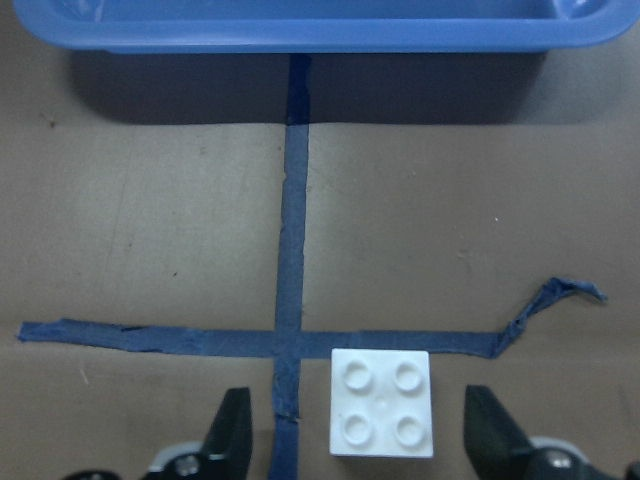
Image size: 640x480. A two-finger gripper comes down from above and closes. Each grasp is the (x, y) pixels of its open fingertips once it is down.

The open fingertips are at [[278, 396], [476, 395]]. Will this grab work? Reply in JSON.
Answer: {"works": true}

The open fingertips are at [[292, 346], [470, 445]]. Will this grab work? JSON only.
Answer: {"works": true}

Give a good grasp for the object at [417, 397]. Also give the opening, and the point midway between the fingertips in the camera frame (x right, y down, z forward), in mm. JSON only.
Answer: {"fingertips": [[298, 400], [456, 402]], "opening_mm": 55, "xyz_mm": [18, 58, 162]}

